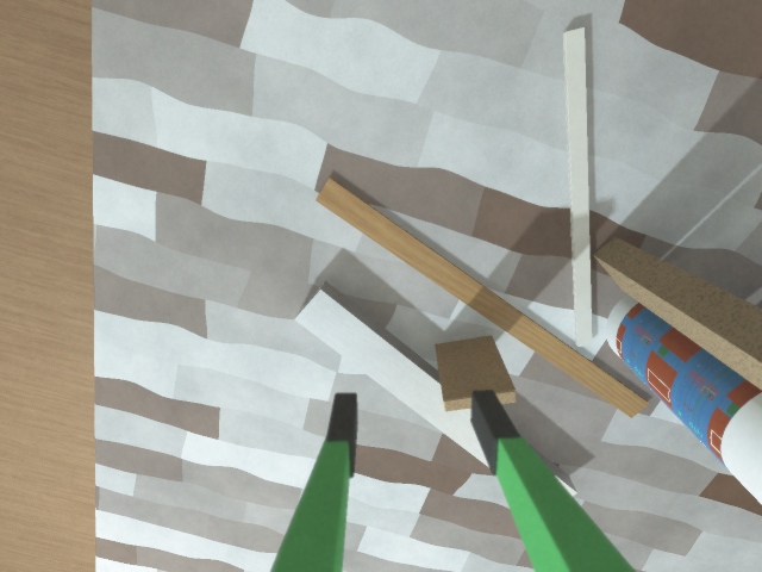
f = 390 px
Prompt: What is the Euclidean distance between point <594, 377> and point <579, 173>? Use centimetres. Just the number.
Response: 15.4

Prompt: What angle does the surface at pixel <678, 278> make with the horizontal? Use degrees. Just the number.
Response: 90

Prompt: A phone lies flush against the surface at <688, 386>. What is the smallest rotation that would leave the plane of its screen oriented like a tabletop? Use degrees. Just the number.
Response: 90

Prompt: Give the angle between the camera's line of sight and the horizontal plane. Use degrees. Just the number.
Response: 69

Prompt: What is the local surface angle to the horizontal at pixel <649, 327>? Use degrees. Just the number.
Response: 90

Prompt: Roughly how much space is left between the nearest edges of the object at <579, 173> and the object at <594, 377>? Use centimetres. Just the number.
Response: 0.4

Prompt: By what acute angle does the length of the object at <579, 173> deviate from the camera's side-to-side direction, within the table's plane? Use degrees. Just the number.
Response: 78

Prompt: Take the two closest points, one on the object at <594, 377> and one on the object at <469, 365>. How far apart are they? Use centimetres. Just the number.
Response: 0.9

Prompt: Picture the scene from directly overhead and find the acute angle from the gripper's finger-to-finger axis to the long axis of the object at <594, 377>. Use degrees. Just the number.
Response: 35

